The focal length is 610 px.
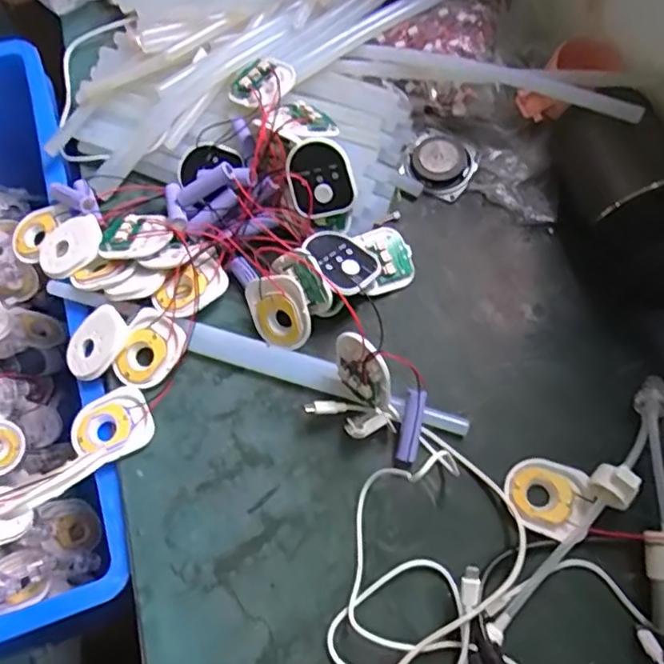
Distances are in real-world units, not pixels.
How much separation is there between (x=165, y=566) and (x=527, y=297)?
1.079ft

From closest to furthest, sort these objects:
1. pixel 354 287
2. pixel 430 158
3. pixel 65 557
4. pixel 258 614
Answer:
1. pixel 258 614
2. pixel 354 287
3. pixel 430 158
4. pixel 65 557

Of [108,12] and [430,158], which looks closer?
[430,158]

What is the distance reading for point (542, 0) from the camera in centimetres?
52.6

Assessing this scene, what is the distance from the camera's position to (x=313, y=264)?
448mm

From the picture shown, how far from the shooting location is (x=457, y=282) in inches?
19.16

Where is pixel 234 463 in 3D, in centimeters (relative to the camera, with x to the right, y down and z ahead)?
(-7.1, 9.6, 44.4)

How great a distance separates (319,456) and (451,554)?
4.38 inches

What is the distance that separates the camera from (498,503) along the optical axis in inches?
16.47

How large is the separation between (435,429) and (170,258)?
0.241 metres

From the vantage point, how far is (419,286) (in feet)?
1.600

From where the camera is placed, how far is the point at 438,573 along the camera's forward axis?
1.329ft

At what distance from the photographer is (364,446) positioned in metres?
0.442

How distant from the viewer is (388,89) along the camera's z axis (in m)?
0.528

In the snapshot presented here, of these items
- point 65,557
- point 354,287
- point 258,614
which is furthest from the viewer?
point 65,557

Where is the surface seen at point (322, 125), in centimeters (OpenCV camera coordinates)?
(-0.8, -16.3, 48.1)

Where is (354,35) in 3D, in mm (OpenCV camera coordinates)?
(19, -254, 523)

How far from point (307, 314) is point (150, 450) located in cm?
15.3

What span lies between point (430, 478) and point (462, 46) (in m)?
0.354

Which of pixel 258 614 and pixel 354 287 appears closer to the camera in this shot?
pixel 258 614

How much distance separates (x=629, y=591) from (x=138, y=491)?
0.340 metres

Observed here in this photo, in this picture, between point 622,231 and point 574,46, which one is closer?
point 622,231

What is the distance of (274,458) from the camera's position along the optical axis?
0.440 meters
